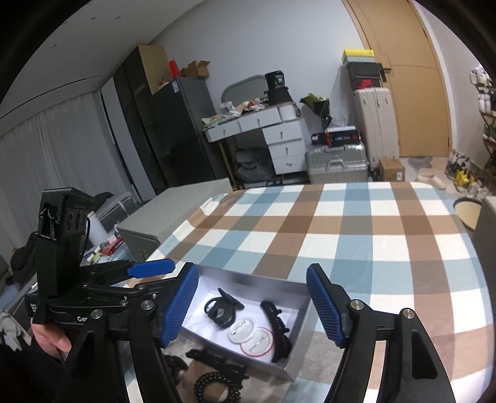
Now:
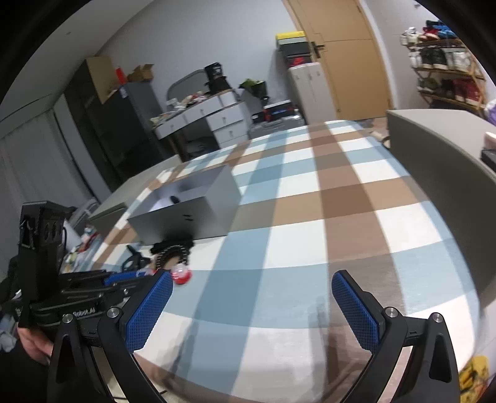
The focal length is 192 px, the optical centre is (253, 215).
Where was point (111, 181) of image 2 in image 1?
[152, 172]
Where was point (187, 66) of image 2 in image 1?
[246, 69]
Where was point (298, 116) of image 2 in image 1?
[361, 146]
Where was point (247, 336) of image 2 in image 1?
out of view
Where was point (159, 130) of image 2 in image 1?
[210, 132]
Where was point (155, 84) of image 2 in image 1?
[211, 83]
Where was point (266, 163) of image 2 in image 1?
[349, 249]
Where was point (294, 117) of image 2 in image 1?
[356, 147]
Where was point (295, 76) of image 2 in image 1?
[362, 100]
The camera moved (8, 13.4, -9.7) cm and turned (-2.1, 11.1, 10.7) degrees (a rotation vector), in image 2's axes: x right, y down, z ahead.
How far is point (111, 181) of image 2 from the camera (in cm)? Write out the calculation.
In image 1: (152, 172)
Lens distortion: too large to triangulate
Depth by eye ≈ 229.0 cm
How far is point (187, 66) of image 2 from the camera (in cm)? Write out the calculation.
In image 1: (246, 69)
Lens distortion: too large to triangulate
Depth by eye ≈ 164.3 cm
